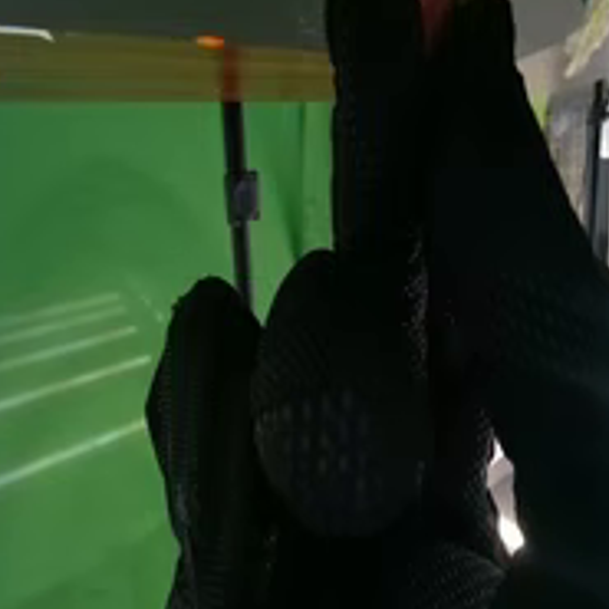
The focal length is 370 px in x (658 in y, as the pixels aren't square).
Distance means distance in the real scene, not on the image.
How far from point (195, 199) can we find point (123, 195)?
20.2 cm

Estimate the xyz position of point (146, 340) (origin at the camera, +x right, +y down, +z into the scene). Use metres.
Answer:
(-0.468, 0.062, 1.142)

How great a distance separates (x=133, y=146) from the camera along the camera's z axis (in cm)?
108.9

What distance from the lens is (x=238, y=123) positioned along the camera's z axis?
0.405 metres

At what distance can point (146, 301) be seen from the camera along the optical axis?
1.136 meters

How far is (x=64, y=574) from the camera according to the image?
3.443 ft

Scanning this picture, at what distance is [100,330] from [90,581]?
1.320ft

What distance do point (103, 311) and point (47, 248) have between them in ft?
0.504

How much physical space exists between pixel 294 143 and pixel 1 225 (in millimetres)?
834

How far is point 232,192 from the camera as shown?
0.406 metres

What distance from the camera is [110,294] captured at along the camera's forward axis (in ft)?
3.552

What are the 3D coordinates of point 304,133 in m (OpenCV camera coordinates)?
(0.002, -0.351, 1.375)

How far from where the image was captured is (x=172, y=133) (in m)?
1.143

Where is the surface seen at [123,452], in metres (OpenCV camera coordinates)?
(-0.527, 0.245, 1.119)

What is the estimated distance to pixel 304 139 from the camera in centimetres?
137.7

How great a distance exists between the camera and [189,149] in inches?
46.12

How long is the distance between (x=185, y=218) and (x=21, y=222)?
0.396 metres

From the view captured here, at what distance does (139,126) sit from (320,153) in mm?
623
